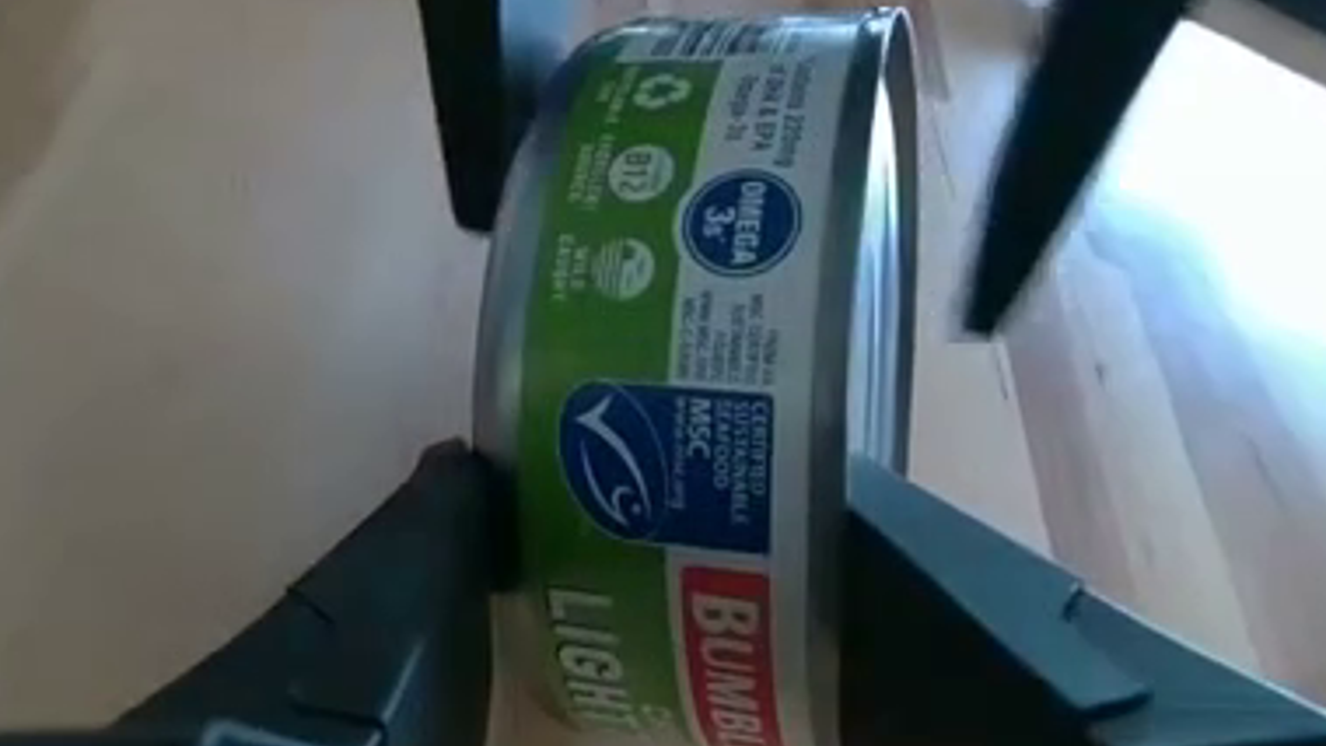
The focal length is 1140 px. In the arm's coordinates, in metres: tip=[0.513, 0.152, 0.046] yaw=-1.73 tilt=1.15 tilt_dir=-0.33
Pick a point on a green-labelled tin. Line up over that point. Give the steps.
Green-labelled tin: at (708, 436)
Going straight down, the gripper lands at: (673, 496)
Error right in the image ≈ -0.005 m (as if seen from straight overhead; perspective puts the point's pixel right of the landing spot)
Error up in the image ≈ -0.006 m (as if seen from straight overhead; perspective puts the point's pixel above the landing spot)
Image right, in the arm's axes = (cos(yaw), sin(yaw)) = (cos(-1.73), sin(-1.73)) = (-0.159, -0.987)
Image up, in the arm's axes = (-sin(yaw), cos(yaw)) = (0.987, -0.159)
Move = error right × image right + error up × image up = -0.005 × (-0.159, -0.987) + (-0.006) × (0.987, -0.159) = (-0.005, 0.006) m
Goal = tip + move = (0.513, 0.152) + (-0.005, 0.006) = (0.508, 0.158) m
Distance to move = √((-0.005)² + 0.006²) = 0.008 m
Lined up already (within 0.02 m)? 0.008 < 0.02, so yes
